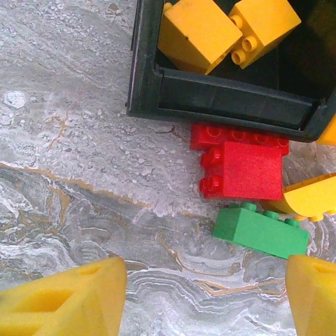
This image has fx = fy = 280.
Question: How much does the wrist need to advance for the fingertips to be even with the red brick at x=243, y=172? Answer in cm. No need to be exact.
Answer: About 7 cm

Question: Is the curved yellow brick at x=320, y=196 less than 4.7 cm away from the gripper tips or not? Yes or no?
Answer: No

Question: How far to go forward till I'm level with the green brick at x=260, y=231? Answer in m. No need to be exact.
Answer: About 0.06 m

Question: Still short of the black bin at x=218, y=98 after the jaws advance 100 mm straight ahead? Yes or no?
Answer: No

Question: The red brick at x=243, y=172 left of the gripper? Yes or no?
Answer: No

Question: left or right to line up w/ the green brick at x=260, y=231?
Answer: Right

